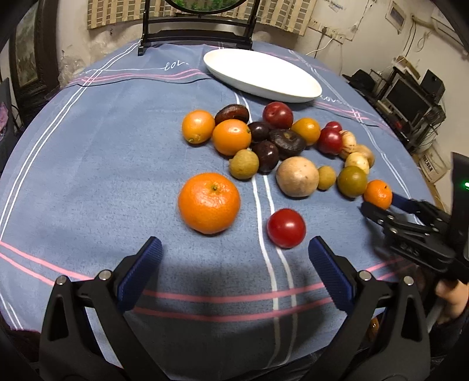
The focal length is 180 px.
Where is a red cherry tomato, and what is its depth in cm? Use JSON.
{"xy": [285, 228], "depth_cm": 12.7}
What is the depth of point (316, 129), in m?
0.205
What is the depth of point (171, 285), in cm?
10.2
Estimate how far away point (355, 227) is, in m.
0.163
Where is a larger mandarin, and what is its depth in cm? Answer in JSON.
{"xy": [209, 202], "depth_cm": 11.6}
